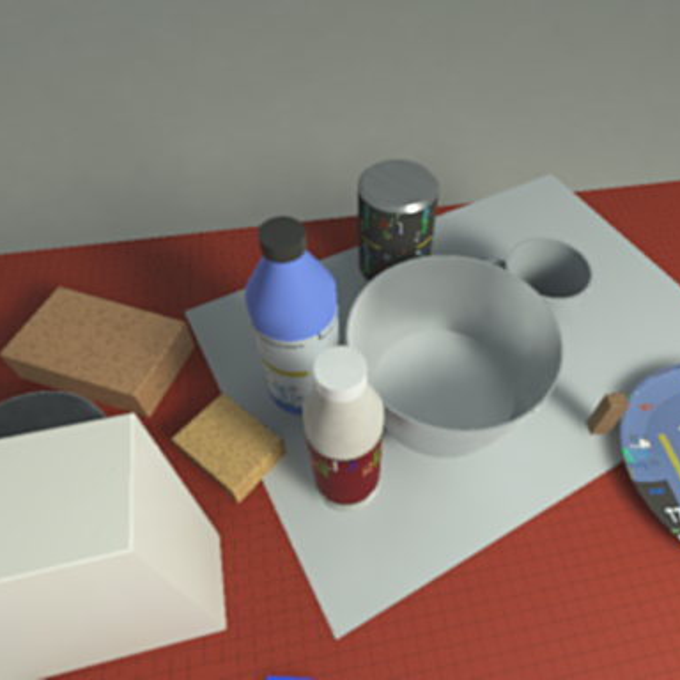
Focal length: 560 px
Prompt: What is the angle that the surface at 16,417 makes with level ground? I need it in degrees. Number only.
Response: 74

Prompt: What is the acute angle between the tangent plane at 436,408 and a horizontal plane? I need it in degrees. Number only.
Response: 0

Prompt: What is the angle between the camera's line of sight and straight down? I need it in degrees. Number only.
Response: 36

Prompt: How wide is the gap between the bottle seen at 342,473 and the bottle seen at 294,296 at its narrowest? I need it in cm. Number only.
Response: 4

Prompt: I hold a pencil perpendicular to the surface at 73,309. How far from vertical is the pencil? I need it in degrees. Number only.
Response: 0

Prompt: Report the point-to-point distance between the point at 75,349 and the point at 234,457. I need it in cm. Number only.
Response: 17

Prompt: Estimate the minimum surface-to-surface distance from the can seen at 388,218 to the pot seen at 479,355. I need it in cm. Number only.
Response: 4

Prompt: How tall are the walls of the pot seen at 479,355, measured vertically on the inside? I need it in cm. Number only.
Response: 8

